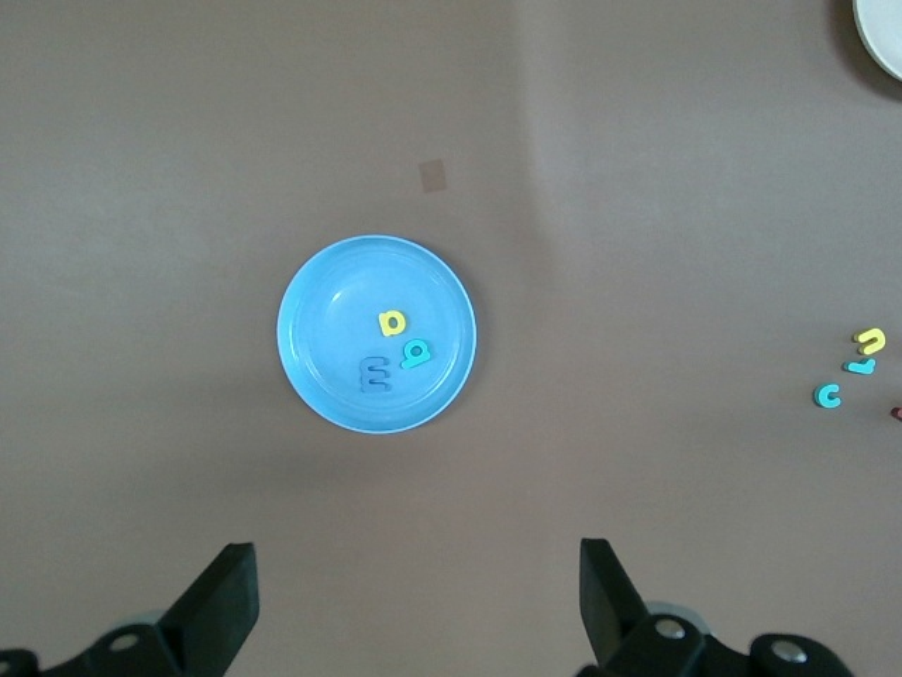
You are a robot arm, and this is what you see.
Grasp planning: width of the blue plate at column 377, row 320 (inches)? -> 7.7 inches
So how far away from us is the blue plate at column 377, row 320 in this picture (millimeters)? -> 558 millimeters
